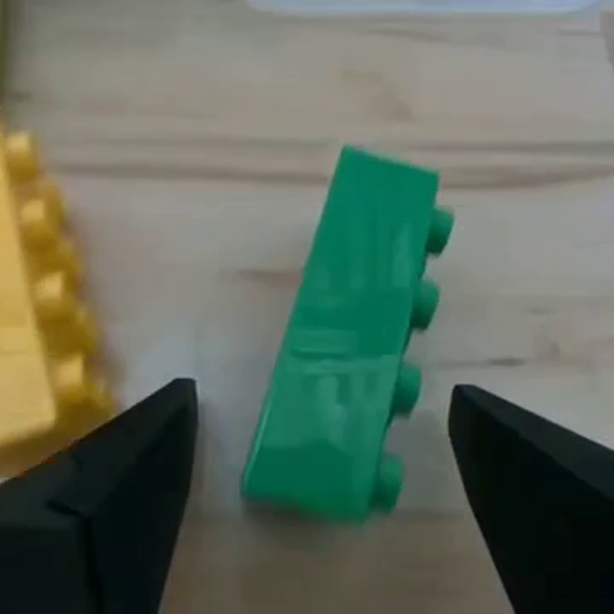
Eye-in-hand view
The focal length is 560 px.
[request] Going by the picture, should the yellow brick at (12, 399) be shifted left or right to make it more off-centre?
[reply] left
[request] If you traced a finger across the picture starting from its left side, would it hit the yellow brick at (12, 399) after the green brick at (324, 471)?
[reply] no
